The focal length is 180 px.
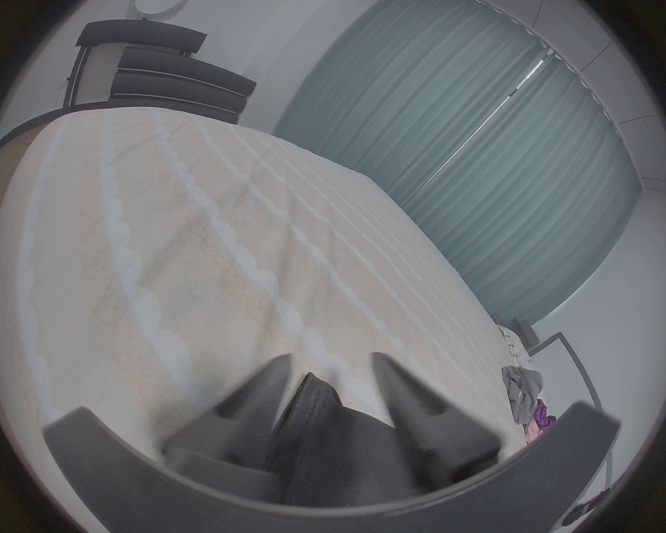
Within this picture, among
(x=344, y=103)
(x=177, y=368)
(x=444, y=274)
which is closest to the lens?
(x=177, y=368)

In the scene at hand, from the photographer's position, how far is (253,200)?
187 millimetres

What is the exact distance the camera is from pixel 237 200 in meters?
0.170

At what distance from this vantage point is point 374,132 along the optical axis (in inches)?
53.18

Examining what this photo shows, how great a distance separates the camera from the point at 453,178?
116.9cm

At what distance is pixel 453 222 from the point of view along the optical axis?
126.7cm

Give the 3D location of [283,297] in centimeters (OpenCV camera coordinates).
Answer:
(-3.8, 2.3, 13.5)

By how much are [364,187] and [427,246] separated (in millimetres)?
390

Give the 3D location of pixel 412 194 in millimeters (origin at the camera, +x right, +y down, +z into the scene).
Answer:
(663, -602, 1367)

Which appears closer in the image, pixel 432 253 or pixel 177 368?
pixel 177 368

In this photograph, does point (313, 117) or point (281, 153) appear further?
point (313, 117)

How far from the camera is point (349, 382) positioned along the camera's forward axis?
12.2cm

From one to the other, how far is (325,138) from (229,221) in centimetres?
191.9

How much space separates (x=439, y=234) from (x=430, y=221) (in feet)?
0.433

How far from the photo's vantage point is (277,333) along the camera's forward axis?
11.4 cm

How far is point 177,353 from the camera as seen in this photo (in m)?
0.069

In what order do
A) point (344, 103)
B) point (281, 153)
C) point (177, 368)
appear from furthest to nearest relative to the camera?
point (344, 103)
point (281, 153)
point (177, 368)

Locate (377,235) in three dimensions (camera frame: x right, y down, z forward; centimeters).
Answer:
(9.6, -6.8, 37.5)

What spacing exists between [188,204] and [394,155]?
5.388ft

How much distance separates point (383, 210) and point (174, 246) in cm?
63.1

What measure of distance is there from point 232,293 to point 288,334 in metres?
0.046

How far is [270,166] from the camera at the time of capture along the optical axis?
0.281 m
